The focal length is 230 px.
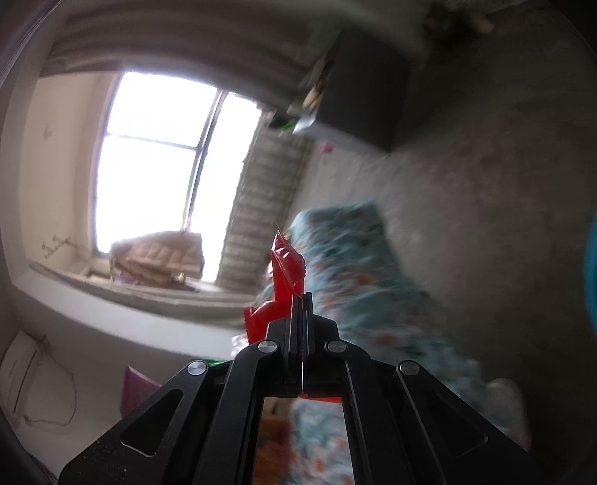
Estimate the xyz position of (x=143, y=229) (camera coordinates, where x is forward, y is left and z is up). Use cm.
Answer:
(210.9, 181.9, 17.6)

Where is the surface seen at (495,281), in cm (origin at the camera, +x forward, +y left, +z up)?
(45.0, -50.6, -9.7)

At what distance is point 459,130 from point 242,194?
80.88 inches

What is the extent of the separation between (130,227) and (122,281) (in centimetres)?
75.7

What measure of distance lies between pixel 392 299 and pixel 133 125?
2.798 meters

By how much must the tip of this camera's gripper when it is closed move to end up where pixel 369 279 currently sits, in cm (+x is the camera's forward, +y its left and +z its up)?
(18.2, -9.0, -1.1)

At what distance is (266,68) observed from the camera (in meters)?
0.970

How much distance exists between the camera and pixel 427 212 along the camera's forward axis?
73.3 cm

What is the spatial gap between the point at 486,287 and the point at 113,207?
10.123 feet

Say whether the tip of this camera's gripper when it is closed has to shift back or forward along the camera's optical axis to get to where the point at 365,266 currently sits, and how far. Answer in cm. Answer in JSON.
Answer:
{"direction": "forward", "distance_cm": 20.4}

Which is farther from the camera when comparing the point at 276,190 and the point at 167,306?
the point at 276,190

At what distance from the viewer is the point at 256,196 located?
2309 mm

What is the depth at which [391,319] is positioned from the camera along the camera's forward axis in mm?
253

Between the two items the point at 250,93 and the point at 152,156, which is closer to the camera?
the point at 250,93

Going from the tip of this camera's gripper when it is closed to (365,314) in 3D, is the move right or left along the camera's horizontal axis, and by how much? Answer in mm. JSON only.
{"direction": "right", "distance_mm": 71}

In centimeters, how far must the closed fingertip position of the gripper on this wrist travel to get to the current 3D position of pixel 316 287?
21.0

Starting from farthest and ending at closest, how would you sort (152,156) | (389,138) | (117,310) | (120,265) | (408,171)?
(152,156)
(120,265)
(117,310)
(389,138)
(408,171)

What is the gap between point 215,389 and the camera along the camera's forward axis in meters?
0.061

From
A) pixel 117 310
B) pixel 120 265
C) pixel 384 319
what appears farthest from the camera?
pixel 120 265

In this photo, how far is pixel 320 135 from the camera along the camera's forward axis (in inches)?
43.77

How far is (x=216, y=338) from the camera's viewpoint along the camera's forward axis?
4.481 feet

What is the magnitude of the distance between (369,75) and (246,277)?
2391 millimetres

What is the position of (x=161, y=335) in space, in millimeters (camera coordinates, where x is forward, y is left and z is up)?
(1167, 915, -572)

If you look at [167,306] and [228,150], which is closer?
[167,306]

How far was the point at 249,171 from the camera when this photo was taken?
2187mm

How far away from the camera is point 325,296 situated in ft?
1.012

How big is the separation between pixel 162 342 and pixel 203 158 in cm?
172.2
